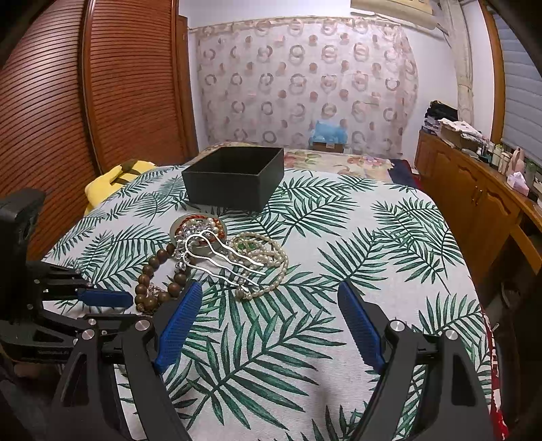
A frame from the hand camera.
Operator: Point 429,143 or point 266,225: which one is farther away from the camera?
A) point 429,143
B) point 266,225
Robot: A)
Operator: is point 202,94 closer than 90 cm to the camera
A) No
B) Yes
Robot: A)
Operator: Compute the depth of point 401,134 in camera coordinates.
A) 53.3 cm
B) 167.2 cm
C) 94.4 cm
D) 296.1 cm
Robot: B)
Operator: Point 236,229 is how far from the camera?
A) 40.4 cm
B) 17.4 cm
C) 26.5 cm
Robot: C)
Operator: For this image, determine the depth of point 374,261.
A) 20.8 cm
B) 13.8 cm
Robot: A)
